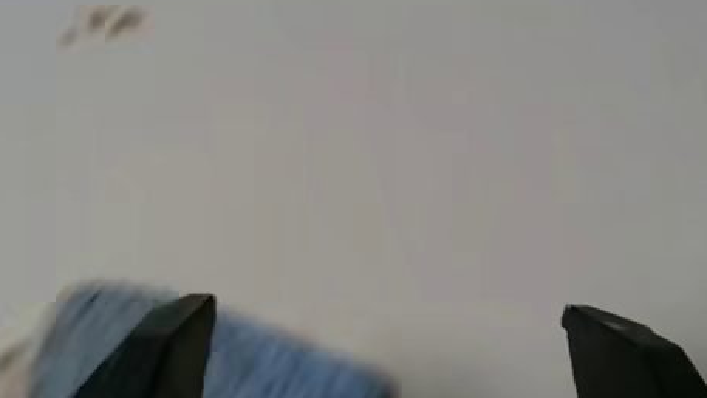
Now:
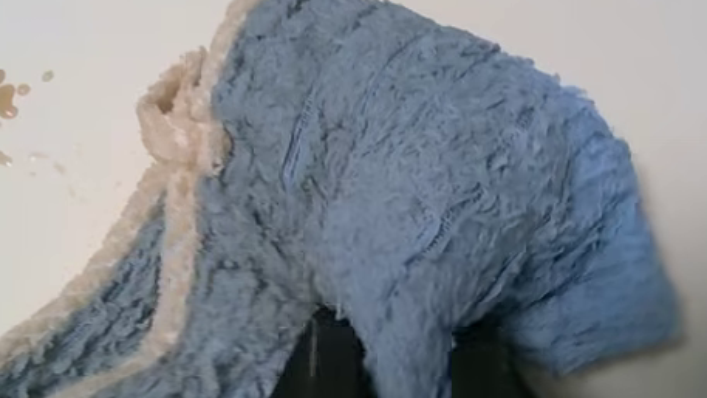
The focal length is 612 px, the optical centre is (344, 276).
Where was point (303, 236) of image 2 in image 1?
out of view
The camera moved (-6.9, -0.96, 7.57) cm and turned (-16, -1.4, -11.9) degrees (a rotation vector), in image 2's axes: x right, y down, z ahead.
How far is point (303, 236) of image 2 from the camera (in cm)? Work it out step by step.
Match in image 1: out of view, so can't triangulate
Estimated depth ≈ 10.8 cm
